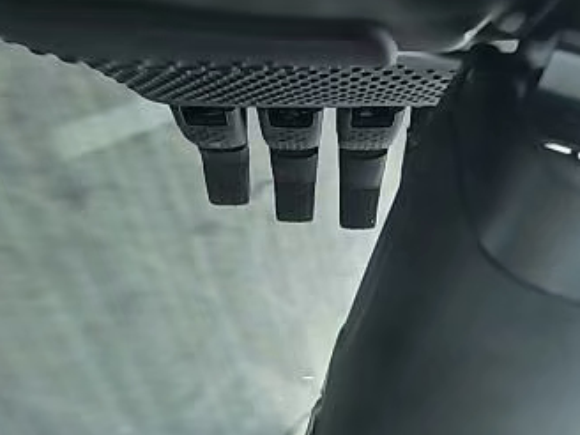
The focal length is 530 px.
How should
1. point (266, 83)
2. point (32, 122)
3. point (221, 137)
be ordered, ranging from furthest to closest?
point (32, 122), point (221, 137), point (266, 83)

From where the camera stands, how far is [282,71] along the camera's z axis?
0.290 feet

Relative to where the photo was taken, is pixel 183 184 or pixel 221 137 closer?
pixel 221 137

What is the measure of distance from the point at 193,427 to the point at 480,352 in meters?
0.907

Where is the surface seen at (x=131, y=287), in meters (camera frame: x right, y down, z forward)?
(-0.216, 0.095, 0.759)

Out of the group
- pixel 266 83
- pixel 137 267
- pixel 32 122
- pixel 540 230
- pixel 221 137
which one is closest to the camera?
pixel 540 230

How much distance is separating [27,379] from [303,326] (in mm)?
543

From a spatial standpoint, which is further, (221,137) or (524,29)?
(221,137)

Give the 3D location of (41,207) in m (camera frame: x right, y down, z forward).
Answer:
(-0.287, -0.012, 0.647)

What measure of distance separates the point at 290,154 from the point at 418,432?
122 mm

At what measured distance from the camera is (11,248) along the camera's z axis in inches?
24.71

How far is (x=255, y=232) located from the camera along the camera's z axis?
0.942m

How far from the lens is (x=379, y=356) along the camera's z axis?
0.063 m

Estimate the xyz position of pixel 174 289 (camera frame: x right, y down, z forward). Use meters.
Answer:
(-0.171, 0.106, 0.818)

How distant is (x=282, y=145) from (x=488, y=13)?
0.119 m

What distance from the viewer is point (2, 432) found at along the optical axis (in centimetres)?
64.9

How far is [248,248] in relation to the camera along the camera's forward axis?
930 millimetres

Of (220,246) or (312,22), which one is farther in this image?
(220,246)

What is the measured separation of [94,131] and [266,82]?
0.640 metres

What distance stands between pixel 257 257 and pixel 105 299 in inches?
11.41

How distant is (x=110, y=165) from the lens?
2.320 feet

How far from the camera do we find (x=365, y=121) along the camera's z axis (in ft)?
0.454

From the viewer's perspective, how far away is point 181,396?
856 mm
